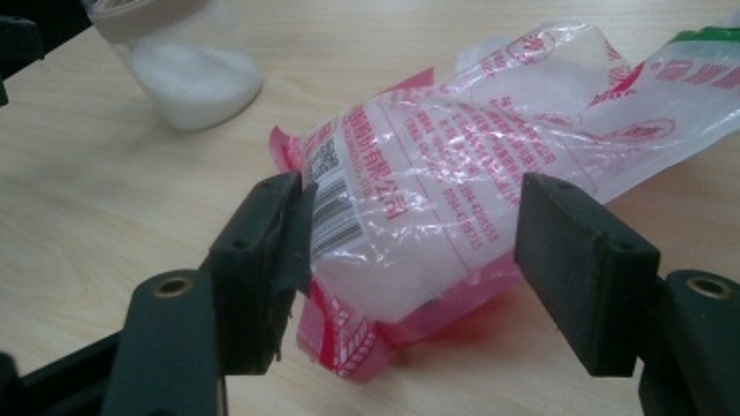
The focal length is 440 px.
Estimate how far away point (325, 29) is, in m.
0.383
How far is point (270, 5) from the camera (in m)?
0.459
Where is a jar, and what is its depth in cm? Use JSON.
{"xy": [169, 41], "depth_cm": 27.1}
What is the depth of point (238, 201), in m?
0.248
